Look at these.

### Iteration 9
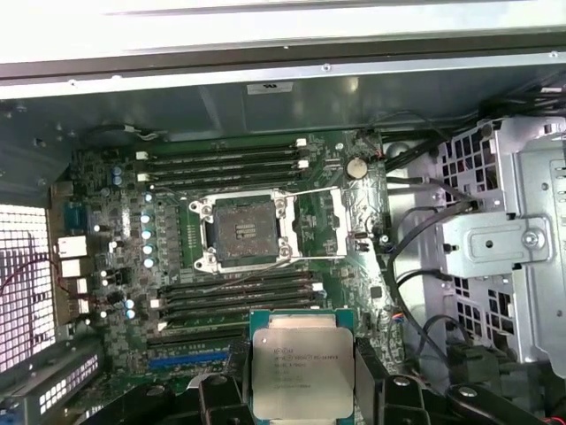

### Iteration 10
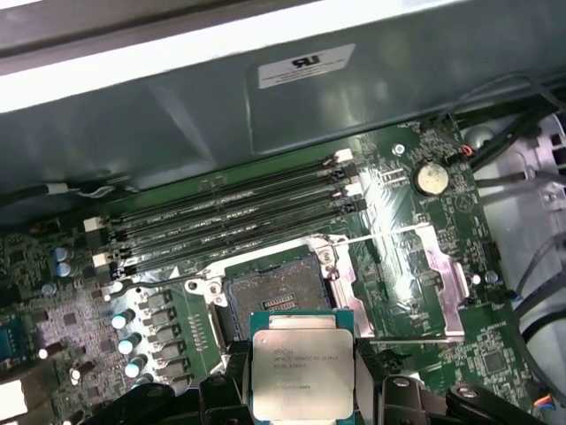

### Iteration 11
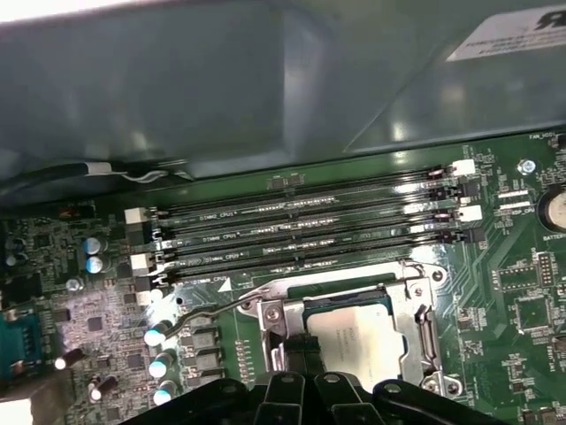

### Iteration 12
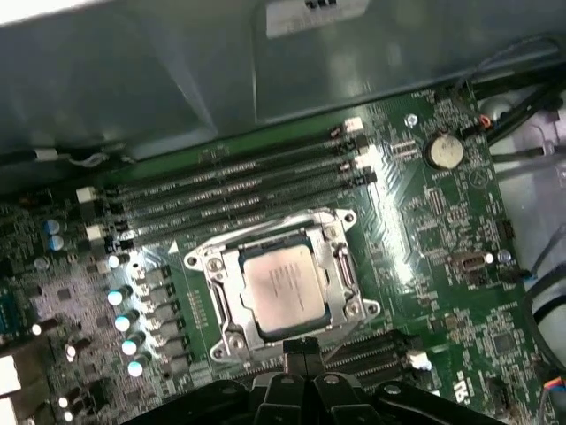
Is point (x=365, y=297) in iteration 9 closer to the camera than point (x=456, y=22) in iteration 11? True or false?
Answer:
False
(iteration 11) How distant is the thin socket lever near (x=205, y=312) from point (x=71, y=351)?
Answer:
Approximately 0.066 meters
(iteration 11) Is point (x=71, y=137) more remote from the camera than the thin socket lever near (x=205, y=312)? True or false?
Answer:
False
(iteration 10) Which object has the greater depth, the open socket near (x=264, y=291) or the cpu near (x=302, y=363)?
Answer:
The open socket
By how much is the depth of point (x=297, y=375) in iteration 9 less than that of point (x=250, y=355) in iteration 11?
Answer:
0.024 meters
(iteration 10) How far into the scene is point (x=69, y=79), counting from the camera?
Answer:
Approximately 0.065 meters
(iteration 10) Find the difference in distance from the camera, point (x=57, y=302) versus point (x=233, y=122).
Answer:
Approximately 0.062 meters
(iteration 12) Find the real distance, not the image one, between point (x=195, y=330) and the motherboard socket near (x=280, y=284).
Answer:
Approximately 0.057 meters
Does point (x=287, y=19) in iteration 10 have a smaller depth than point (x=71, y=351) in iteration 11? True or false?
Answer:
True
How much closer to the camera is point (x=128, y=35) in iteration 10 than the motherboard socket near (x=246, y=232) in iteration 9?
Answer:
0.269 meters
